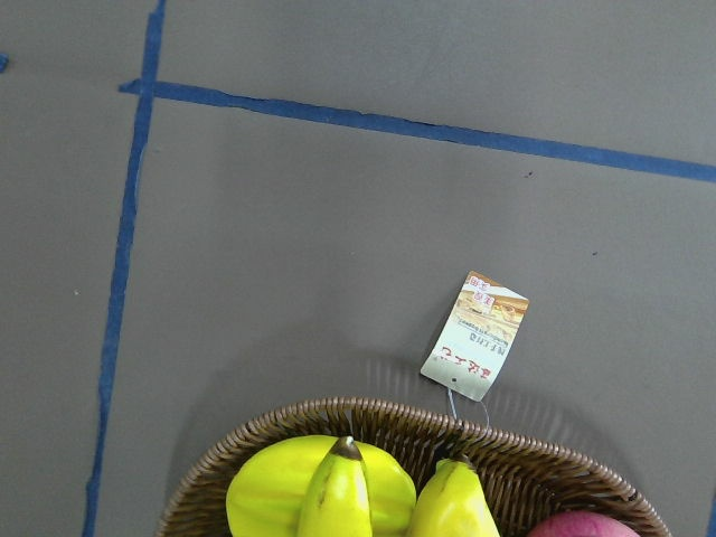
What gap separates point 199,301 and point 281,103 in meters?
0.134

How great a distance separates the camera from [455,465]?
272 millimetres

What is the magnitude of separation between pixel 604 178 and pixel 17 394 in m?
0.398

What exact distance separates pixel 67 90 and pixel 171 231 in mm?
108

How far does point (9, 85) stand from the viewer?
32.1 centimetres

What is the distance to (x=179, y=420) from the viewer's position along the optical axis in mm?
331

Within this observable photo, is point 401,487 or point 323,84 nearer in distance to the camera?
point 401,487

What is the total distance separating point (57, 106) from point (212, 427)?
22.4 cm

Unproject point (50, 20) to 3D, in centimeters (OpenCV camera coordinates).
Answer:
(-19.1, -15.3, 31.9)

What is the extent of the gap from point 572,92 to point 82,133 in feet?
1.003

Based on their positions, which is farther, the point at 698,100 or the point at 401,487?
the point at 698,100

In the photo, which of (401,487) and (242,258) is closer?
(401,487)

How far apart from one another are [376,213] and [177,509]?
0.207m

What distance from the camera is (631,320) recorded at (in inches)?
12.90

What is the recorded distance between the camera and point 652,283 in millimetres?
326

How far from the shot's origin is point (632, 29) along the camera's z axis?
31.8 centimetres

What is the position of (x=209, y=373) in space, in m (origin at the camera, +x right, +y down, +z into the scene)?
(-0.095, 0.068, 0.330)

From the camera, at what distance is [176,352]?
12.97 inches

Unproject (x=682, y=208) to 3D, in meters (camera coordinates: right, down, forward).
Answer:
(0.203, -0.037, 0.324)

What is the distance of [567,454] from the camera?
284 millimetres

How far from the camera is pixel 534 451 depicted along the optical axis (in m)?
0.285
